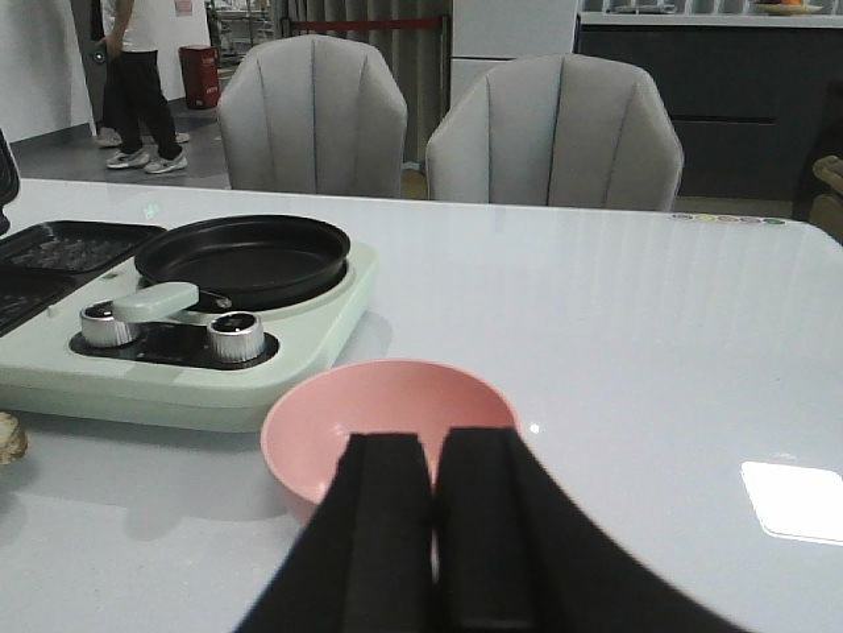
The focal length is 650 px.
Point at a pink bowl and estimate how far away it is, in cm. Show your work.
Pixel: (423, 398)
Opposite edges: (267, 463), (488, 385)
Size in the image = √((488 − 267)² + (463 − 385)²) = 234 px
True size ≈ 13.0 cm
Depth = focal length × true size ÷ size in the image = 650 × 13.0 ÷ 234 = 36.1 cm
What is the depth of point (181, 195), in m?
0.919
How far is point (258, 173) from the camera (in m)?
1.721
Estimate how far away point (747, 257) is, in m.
0.714
